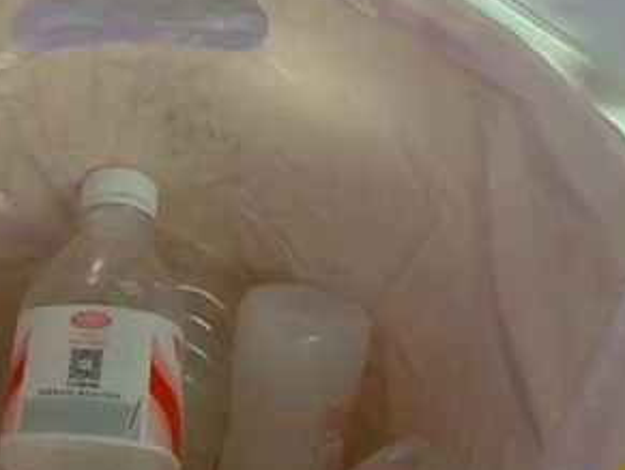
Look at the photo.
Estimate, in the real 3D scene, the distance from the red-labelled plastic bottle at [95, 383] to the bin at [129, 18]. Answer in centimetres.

12.2 centimetres

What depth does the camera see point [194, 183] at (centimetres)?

33.8 centimetres

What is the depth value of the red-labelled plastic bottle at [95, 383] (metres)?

0.277 metres

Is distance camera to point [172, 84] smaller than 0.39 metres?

yes

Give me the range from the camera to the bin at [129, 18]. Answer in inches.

10.5 inches

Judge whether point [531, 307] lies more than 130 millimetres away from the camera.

yes

